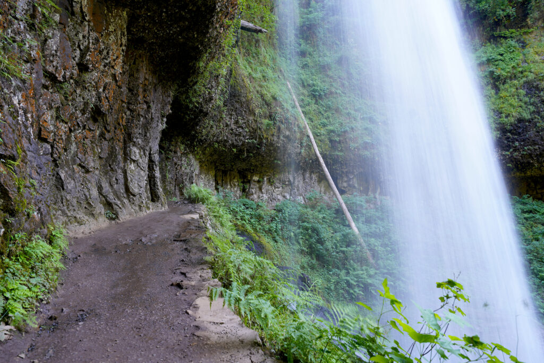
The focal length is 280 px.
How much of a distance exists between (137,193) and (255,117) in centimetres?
647

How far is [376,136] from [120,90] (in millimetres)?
12654

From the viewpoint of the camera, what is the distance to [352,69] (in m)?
17.8

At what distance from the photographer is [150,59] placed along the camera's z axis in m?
6.92

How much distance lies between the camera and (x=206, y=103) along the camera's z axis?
8.84 meters

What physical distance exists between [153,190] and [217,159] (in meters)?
4.37

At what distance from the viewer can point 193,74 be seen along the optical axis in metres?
7.84

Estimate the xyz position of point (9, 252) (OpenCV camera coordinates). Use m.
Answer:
(-2.51, 0.68, 2.69)

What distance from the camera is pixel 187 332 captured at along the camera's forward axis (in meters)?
2.32

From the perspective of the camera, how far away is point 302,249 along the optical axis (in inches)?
416

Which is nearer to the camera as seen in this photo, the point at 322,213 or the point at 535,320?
the point at 535,320

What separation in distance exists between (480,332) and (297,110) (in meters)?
11.1

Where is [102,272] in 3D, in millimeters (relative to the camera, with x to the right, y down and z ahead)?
(-2129, 1150, 3527)

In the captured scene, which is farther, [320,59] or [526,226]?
[320,59]

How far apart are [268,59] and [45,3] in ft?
37.2

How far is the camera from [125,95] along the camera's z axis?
6445mm

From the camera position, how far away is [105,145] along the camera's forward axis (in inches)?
237

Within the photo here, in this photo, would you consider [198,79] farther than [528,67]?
No

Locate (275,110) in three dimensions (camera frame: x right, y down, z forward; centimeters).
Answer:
(16, -329, 1294)

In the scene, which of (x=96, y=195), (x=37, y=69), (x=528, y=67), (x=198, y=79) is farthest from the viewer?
(x=528, y=67)

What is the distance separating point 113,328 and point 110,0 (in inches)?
229

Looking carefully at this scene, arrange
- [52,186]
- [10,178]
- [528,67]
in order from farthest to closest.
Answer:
[528,67]
[52,186]
[10,178]

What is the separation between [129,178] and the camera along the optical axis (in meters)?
6.72
